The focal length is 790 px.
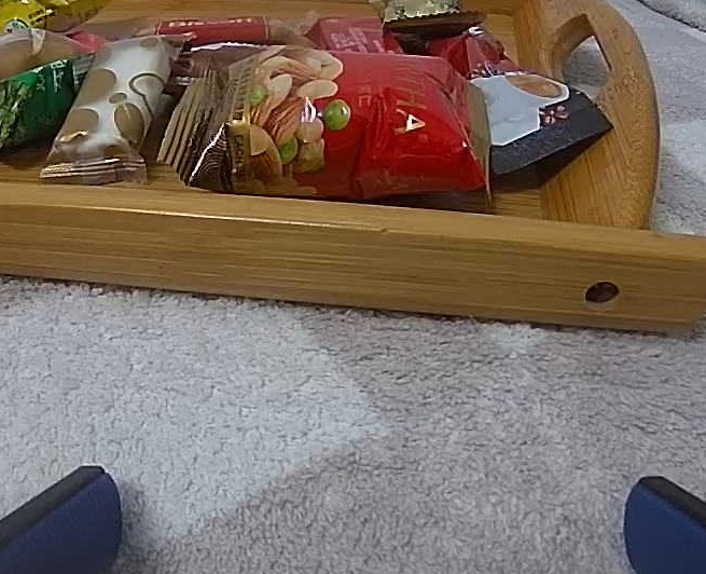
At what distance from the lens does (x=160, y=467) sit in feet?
0.530

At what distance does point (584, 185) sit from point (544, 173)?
23mm

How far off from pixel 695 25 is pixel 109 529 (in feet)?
1.580

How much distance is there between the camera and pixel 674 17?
49.2 cm

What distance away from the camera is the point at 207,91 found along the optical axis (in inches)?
9.30

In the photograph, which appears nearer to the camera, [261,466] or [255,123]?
[261,466]

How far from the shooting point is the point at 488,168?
0.221 meters

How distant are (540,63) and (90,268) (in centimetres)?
19.5

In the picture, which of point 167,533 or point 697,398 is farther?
point 697,398

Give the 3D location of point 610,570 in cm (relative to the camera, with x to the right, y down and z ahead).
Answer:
(4.9, 5.5, 14.3)

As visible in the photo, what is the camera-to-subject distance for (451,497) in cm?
15.6

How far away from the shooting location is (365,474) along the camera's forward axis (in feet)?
0.529

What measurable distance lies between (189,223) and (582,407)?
10.0 centimetres

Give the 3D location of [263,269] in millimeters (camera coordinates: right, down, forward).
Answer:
(-21, -4, 192)

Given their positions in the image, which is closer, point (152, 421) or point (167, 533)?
point (167, 533)

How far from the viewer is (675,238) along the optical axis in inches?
6.99

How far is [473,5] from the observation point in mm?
386

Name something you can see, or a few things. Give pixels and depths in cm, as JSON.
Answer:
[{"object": "large red nut bag", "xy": [350, 127], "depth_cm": 20.2}, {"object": "dark coffee sachet", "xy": [539, 122], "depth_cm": 22.7}]
